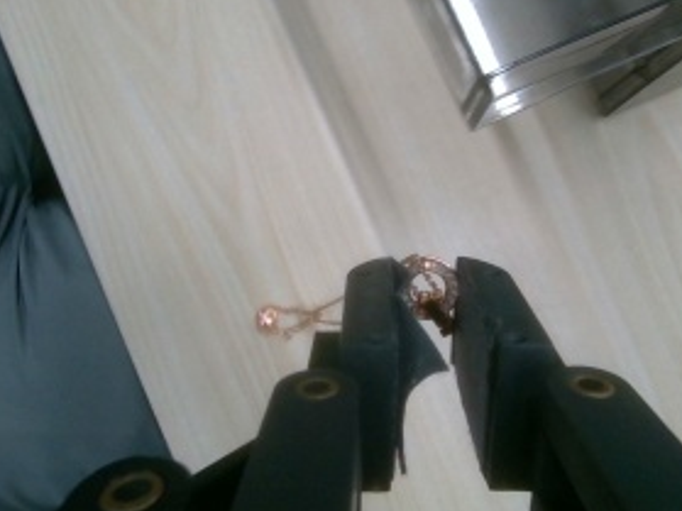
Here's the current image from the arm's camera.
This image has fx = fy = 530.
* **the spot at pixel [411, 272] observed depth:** 12 cm
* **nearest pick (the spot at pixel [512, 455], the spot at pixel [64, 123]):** The spot at pixel [512, 455]
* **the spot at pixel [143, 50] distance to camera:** 24 cm
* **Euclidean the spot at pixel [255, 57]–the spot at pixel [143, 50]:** 5 cm
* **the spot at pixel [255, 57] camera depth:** 24 cm
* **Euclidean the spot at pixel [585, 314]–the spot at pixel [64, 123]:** 24 cm
